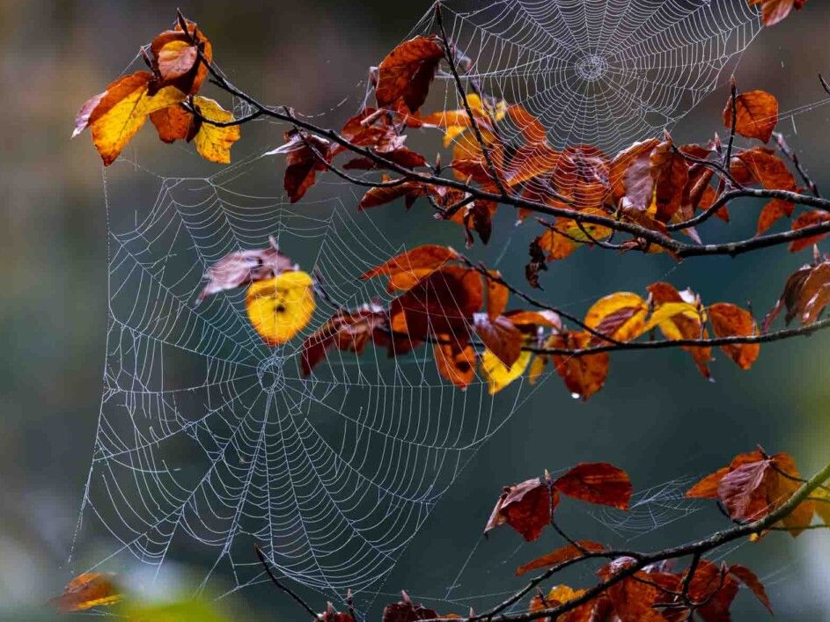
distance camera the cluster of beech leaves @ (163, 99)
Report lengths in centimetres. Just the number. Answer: 66.7
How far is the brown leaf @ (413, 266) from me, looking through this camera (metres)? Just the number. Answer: 0.738
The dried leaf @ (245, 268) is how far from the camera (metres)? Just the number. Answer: 0.806
